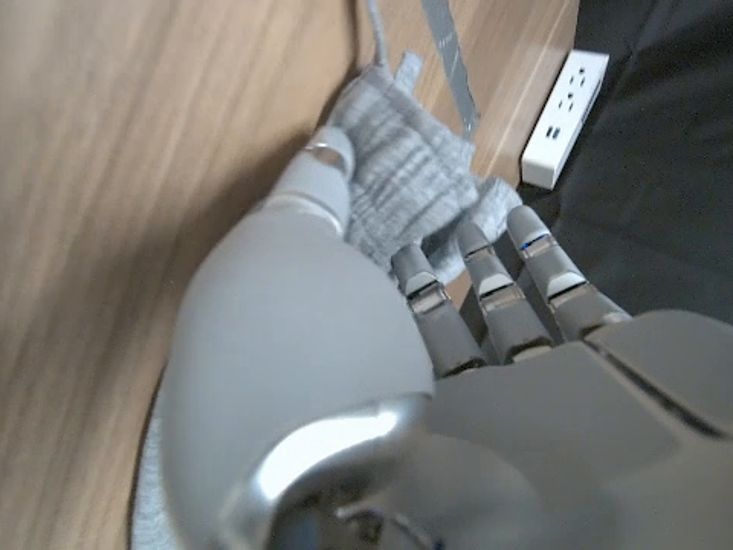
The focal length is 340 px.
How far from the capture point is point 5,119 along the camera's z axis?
2.86 inches

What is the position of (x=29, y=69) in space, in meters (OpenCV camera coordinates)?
(-0.069, -0.039, 0.073)

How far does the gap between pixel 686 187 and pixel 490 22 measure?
1.167ft

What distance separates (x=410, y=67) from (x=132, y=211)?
5.56 inches

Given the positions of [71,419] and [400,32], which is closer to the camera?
[71,419]

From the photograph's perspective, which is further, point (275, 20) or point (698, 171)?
point (698, 171)

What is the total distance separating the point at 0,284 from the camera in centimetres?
8.1

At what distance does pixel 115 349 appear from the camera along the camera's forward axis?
108 millimetres

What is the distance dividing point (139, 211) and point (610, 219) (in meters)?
0.517

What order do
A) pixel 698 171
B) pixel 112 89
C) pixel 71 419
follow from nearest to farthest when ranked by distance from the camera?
pixel 112 89, pixel 71 419, pixel 698 171

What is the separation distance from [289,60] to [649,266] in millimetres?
481

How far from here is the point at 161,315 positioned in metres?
0.116

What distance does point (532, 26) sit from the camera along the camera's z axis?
30.2 centimetres

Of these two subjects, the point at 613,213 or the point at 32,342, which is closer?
the point at 32,342

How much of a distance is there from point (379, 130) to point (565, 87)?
424mm

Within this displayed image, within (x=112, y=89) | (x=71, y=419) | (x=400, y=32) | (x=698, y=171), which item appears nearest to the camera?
(x=112, y=89)

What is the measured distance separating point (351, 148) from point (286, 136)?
1.04 inches

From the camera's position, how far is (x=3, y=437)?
0.092 meters

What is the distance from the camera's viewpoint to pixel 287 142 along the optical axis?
0.132 meters

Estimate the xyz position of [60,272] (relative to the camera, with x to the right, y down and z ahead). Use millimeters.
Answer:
(-79, 0, 89)

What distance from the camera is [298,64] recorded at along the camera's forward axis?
0.123 metres

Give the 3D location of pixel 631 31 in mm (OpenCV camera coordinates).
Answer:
(352, -296, 456)

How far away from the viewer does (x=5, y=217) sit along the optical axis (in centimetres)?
7.8
